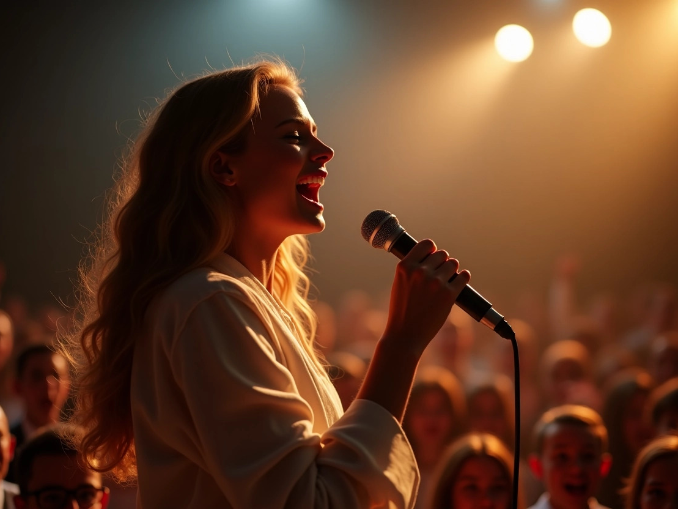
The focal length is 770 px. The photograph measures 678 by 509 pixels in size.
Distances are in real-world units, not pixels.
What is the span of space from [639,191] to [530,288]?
185 centimetres

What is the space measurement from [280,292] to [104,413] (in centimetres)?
54

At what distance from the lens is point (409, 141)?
27.9ft

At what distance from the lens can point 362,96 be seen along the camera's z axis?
8.13m

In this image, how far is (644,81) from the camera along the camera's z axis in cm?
804

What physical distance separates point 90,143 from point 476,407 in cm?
614

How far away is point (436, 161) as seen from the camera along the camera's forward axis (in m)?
9.44

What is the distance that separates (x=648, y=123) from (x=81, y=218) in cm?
668

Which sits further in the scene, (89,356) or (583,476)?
(583,476)

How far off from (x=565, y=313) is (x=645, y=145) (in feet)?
9.17

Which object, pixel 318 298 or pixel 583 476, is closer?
pixel 583 476

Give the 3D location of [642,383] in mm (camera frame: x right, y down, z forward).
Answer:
(1631, 692, 4187)

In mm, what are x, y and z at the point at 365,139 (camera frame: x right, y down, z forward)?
(284, -1240, 8387)

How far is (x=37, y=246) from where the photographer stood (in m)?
9.68

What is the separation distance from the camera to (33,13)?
8.31 meters

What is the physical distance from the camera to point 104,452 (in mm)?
1424

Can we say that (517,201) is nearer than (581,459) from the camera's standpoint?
No

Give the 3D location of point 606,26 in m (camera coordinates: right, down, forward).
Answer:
(2.41, -2.05, 7.00)

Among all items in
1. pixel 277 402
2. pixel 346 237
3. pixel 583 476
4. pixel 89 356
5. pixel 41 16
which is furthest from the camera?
pixel 346 237

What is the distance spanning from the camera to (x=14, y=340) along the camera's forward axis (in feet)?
22.8

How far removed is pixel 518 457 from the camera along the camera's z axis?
4.48ft

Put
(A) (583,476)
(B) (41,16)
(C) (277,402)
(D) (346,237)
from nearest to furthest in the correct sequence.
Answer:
(C) (277,402)
(A) (583,476)
(B) (41,16)
(D) (346,237)

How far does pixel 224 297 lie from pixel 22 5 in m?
8.12
